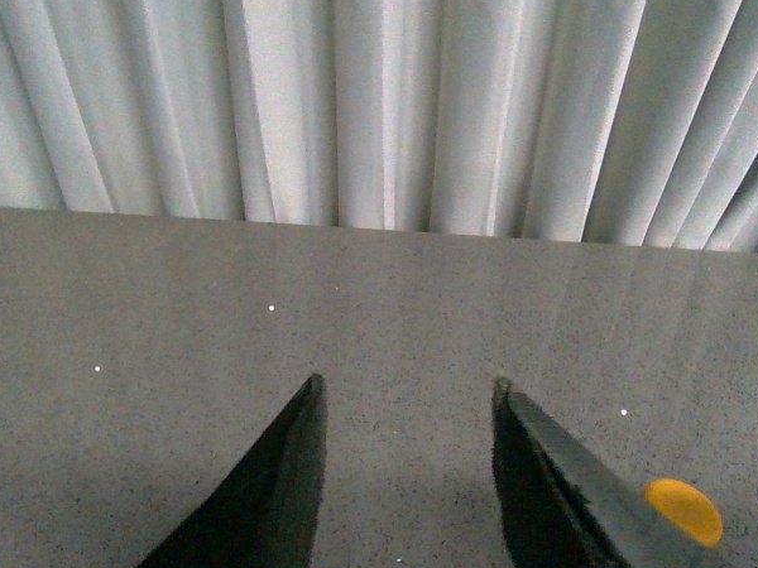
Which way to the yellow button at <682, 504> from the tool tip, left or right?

right

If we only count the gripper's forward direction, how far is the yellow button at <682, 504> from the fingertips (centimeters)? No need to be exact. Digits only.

10

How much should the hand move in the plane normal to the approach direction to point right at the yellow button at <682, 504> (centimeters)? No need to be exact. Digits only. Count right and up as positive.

17, -17

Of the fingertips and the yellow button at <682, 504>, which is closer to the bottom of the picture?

the yellow button at <682, 504>

